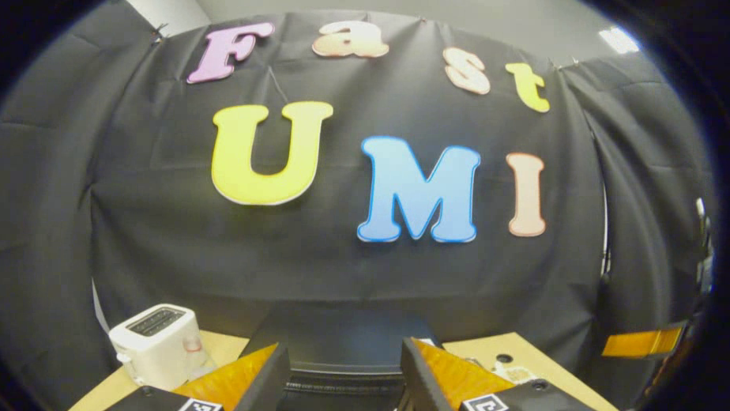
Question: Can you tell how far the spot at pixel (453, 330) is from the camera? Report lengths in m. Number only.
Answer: 0.690

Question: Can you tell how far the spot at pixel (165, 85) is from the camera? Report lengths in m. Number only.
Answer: 0.581

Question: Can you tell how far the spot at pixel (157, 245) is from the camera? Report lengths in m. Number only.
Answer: 0.568

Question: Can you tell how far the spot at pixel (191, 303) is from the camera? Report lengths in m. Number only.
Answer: 0.588

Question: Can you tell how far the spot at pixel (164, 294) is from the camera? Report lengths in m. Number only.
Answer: 0.575

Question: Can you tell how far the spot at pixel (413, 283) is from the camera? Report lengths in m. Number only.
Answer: 0.665

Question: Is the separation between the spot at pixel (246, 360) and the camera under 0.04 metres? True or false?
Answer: false

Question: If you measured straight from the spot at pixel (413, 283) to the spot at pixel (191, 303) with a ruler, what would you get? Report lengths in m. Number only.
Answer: 0.682

